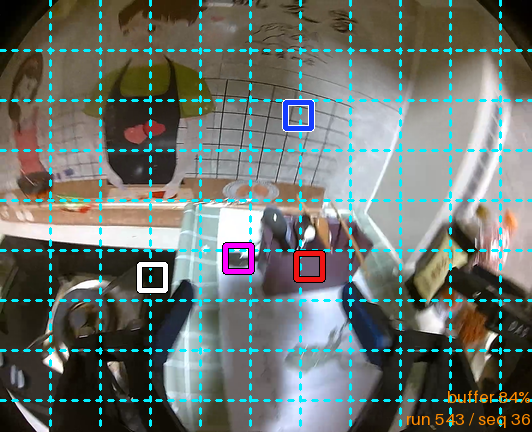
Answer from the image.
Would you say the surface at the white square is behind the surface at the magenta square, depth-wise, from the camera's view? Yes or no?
No

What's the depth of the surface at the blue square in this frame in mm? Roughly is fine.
329

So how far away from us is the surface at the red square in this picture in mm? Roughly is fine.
296

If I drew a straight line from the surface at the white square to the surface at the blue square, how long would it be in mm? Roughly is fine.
384

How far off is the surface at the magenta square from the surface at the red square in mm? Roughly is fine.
143

